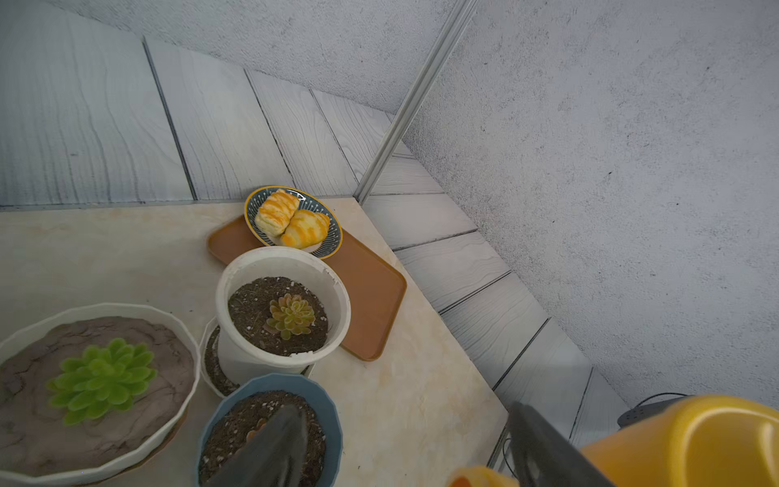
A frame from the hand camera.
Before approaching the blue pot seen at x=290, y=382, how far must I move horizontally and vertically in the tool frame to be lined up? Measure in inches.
left 5.0, down 7.1

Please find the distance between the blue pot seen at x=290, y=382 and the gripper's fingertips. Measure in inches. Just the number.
10.8

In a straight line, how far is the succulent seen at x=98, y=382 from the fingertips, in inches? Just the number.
11.1

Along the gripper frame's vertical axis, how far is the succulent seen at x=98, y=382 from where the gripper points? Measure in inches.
down 3.9

